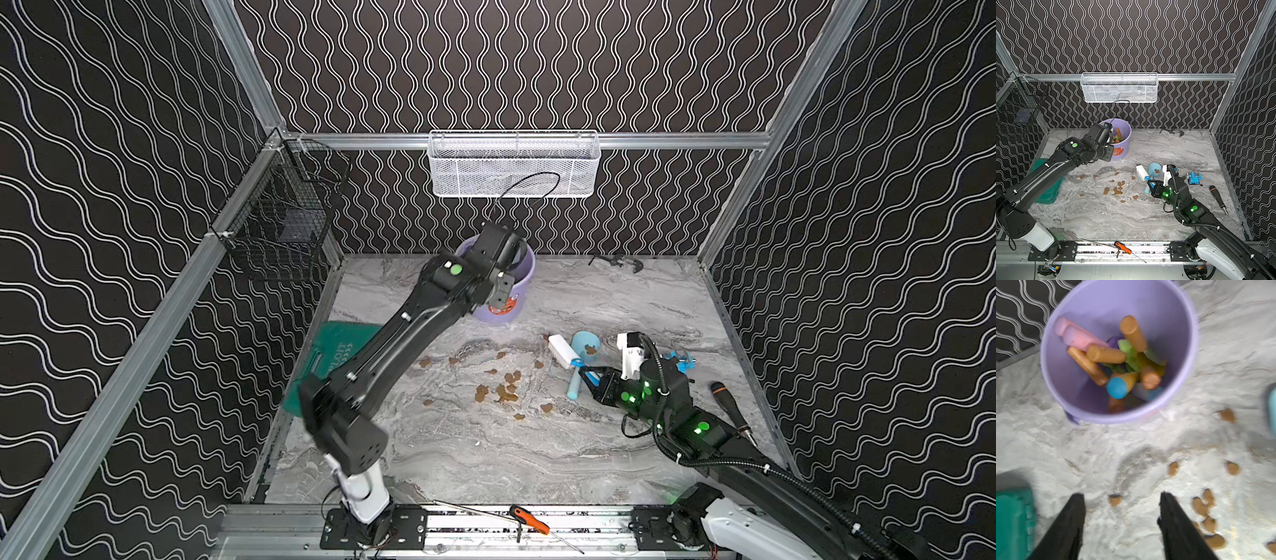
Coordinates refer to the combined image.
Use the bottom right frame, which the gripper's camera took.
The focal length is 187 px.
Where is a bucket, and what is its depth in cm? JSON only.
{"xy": [1121, 298], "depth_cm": 29.5}
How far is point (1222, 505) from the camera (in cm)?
31.3
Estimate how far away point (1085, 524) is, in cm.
35.7
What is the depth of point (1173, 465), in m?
0.345
